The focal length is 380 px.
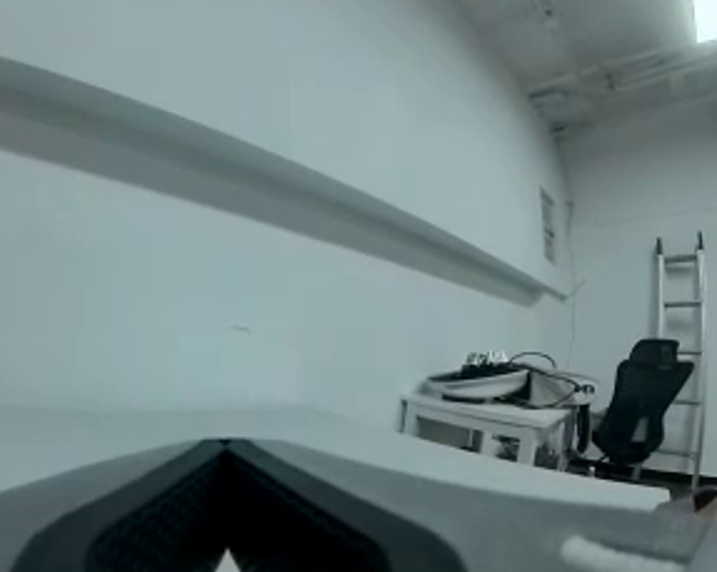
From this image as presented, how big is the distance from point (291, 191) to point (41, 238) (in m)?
0.742

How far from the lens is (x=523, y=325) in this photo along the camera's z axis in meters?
2.782

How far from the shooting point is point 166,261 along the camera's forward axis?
829 mm

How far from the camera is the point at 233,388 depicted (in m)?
0.986

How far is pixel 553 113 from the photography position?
3.121 meters

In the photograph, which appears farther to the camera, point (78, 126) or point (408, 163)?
point (408, 163)

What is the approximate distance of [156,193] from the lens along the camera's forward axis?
2.638 ft

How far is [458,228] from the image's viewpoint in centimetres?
169.3

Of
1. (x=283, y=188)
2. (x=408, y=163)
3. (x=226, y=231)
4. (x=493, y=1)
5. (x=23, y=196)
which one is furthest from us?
(x=493, y=1)

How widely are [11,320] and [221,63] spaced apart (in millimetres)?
802

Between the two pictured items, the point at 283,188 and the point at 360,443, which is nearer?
the point at 360,443

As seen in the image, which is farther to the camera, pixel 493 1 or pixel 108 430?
pixel 493 1

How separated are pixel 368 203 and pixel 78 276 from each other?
0.934 metres

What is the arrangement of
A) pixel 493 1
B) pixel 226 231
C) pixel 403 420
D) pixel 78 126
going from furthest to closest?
pixel 493 1, pixel 403 420, pixel 226 231, pixel 78 126

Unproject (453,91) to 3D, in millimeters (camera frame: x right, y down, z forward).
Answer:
(515, -935, 1811)

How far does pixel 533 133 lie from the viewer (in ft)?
9.350

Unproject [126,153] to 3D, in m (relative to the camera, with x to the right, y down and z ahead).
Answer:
(-0.534, -0.319, 0.740)

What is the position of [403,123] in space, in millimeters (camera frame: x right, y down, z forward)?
(196, -608, 1420)

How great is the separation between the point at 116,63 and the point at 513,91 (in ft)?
9.016

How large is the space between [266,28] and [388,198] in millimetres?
672

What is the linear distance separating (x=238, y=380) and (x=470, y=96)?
6.097 ft

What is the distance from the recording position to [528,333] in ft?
9.393

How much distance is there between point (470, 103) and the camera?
76.95 inches
